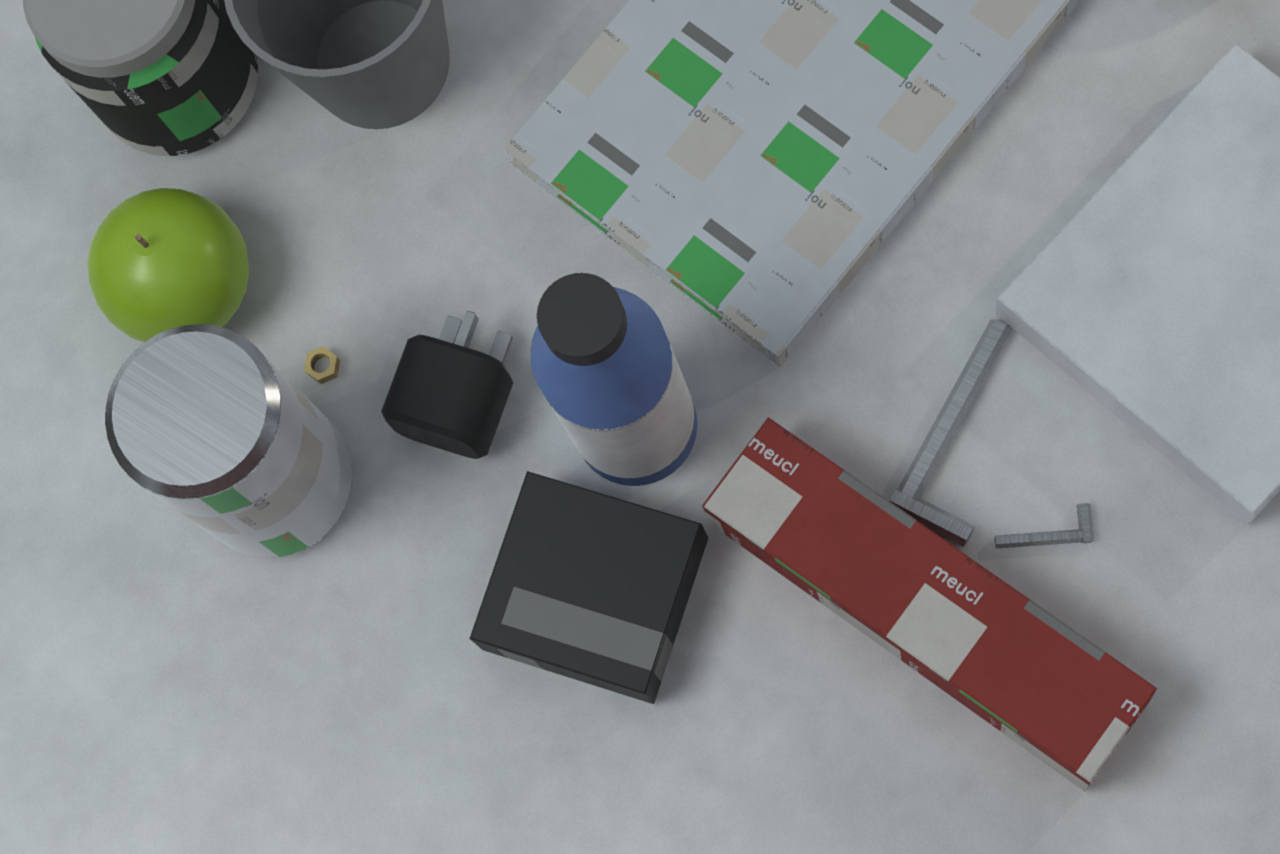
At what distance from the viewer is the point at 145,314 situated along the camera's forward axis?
0.998 metres

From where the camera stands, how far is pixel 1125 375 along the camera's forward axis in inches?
38.19

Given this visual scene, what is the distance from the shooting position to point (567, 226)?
3.405ft

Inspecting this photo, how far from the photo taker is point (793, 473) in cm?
96.2

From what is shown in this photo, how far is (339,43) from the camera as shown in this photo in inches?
41.97

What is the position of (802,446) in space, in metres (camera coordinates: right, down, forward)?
(0.063, 0.008, 0.964)

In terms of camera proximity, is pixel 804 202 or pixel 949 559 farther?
pixel 804 202

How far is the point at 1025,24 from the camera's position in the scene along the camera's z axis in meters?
1.017

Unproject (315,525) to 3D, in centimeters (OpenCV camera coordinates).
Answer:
(-13.0, 3.9, 99.6)

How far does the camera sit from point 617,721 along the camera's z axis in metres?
0.986

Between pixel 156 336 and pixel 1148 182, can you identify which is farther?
pixel 1148 182

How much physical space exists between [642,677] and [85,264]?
1.004ft

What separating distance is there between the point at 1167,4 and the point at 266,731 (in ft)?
1.553

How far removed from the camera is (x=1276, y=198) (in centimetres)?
98.0

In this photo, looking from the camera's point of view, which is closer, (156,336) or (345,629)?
(156,336)

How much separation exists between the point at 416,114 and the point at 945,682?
0.330 metres

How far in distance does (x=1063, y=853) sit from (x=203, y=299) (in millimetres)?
402
